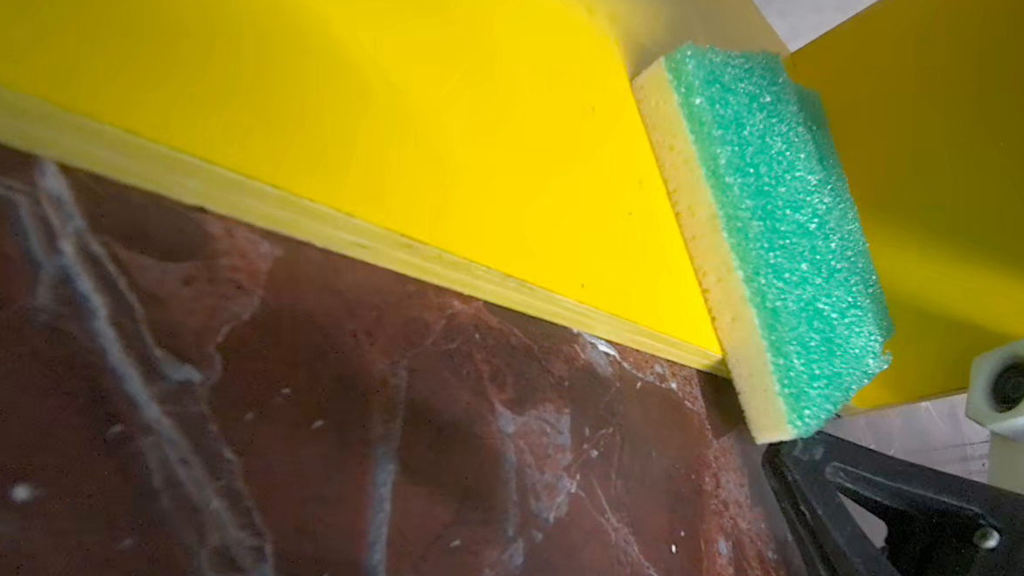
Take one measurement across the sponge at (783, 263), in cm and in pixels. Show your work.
Real size ≈ 11.7 cm
Edges: (710, 48), (834, 411)
Apparent size = √((834 - 710)² + (411 - 48)²) = 384 px
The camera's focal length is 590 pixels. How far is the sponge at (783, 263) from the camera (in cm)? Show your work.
Depth = focal length × real size / apparent size = 590 × 11.7 / 384 = 18.0 cm
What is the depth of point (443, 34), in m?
0.13
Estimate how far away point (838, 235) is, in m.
0.22
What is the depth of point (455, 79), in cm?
12.8
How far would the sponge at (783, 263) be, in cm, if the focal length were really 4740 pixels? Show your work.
Depth = focal length × real size / apparent size = 4740 × 11.7 / 384 = 144.4 cm
